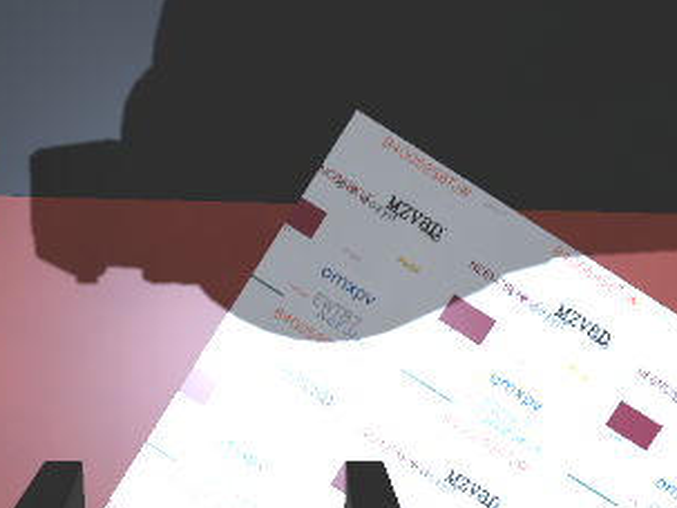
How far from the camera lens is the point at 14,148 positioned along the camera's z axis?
242 mm

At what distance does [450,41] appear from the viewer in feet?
0.802

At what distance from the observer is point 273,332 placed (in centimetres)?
25.0

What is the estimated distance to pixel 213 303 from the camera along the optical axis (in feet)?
0.817

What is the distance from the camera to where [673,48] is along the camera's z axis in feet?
0.811

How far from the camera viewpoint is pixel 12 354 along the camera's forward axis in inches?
9.77

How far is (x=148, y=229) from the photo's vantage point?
24.6cm
